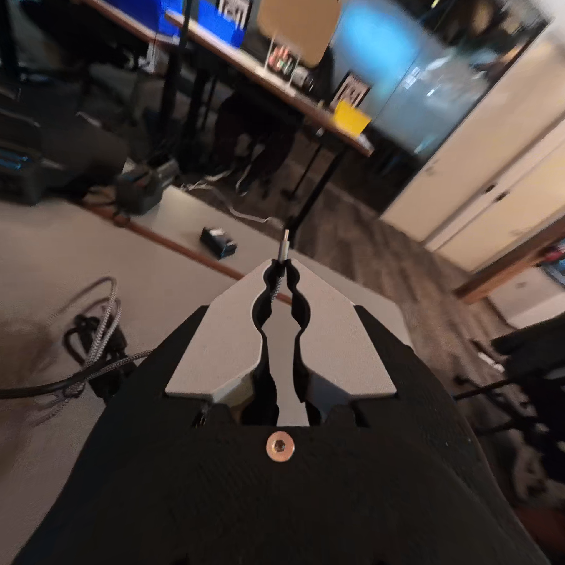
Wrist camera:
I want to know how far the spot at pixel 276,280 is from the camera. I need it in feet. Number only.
0.4
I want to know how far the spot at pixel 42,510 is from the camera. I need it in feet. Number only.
0.6
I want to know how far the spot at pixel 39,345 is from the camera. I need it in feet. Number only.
0.8
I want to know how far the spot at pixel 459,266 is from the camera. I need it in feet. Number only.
13.8
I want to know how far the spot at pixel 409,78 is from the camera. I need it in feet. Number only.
9.2
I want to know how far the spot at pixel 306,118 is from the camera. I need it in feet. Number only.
4.5
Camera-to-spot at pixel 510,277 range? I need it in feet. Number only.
9.0
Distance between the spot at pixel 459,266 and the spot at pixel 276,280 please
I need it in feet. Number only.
16.9
